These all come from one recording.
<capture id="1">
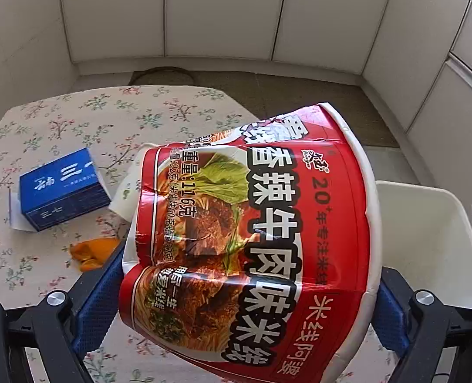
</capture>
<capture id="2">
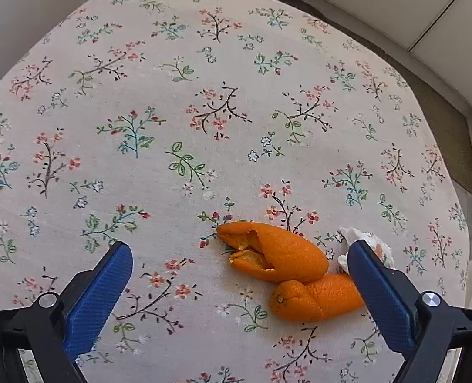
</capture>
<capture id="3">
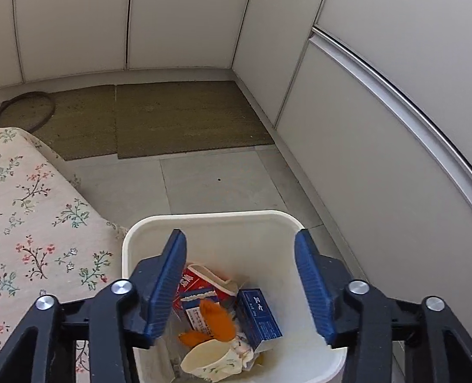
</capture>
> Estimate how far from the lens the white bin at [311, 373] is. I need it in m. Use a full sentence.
The white bin at [311, 373] is at a depth of 0.255 m.
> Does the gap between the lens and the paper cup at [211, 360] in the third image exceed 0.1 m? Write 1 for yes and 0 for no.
1
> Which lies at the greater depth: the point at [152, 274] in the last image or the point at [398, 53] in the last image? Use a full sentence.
Between the point at [152, 274] in the last image and the point at [398, 53] in the last image, the object deeper in the scene is the point at [398, 53] in the last image.
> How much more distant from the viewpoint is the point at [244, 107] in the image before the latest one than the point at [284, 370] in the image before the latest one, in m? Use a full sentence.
The additional distance from the camera to the point at [244, 107] in the image before the latest one, beyond the point at [284, 370] in the image before the latest one, is 0.058 m.
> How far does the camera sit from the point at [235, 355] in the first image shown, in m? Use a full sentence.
The point at [235, 355] in the first image shown has a depth from the camera of 0.077 m.
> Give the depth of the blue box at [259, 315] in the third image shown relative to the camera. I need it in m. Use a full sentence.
Measured from the camera, the blue box at [259, 315] in the third image shown is 0.398 m away.
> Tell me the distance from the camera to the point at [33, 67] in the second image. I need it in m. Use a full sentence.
Looking through the camera, the point at [33, 67] in the second image is about 0.203 m away.
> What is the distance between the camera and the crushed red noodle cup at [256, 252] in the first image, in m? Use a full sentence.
The distance from the camera to the crushed red noodle cup at [256, 252] in the first image is 0.077 m.
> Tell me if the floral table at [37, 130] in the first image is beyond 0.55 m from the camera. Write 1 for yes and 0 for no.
0
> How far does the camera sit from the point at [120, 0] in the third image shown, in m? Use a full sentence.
The photo places the point at [120, 0] in the third image shown at a depth of 0.615 m.
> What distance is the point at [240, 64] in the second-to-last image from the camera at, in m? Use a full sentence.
From where the picture was taken, the point at [240, 64] in the second-to-last image is about 0.243 m away.
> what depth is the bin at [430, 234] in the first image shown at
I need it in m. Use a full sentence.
The estimated depth of the bin at [430, 234] in the first image shown from the camera is 0.404 m.
